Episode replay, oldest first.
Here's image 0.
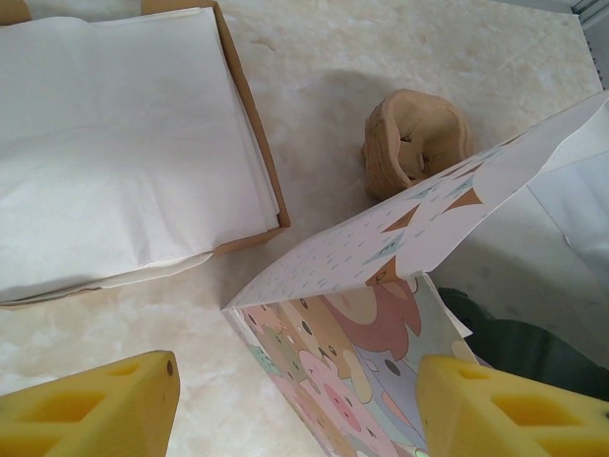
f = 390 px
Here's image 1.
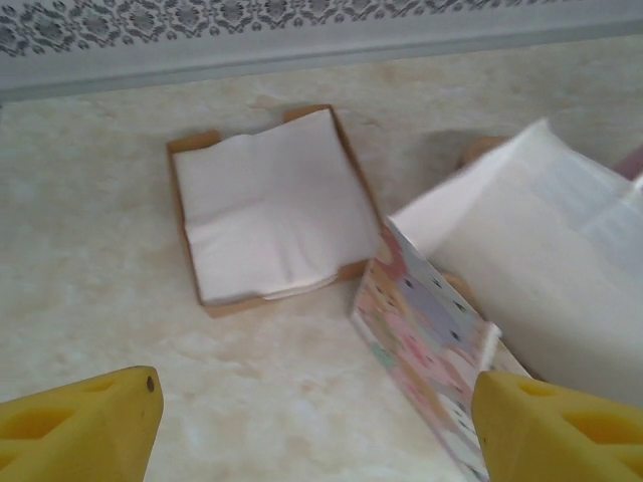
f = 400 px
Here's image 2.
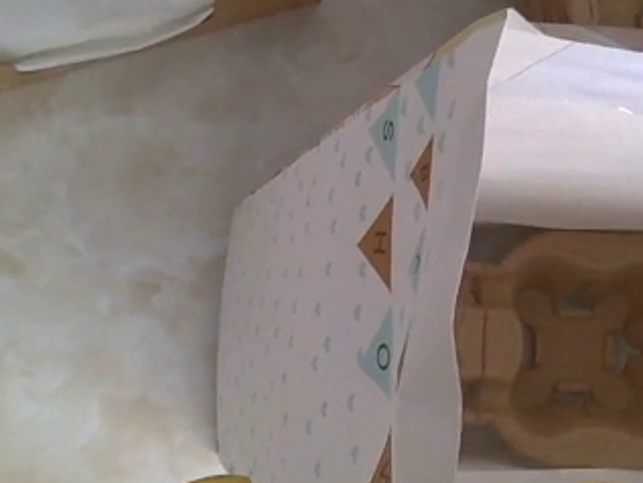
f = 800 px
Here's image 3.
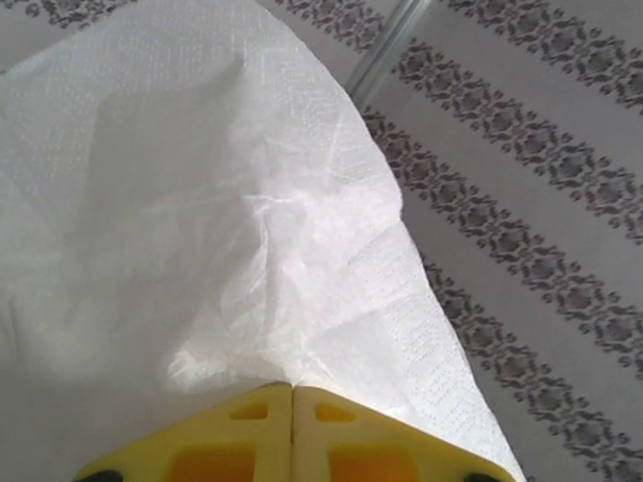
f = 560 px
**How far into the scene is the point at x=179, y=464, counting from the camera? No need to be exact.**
71mm

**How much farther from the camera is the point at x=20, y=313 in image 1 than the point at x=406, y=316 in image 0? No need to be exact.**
342mm

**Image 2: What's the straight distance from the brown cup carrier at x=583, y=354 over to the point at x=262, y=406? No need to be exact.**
196mm

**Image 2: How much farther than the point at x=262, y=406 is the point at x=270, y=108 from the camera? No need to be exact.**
130mm

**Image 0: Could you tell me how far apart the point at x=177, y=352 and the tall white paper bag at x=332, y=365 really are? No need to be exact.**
182mm

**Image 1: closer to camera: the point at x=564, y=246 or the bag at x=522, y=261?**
the point at x=564, y=246

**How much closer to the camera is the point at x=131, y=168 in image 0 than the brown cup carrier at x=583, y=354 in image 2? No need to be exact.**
99mm

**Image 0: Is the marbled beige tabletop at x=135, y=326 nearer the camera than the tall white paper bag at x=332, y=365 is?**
no

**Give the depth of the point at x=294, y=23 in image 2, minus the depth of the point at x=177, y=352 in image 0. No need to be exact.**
78mm

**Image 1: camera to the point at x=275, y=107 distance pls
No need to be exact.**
556mm

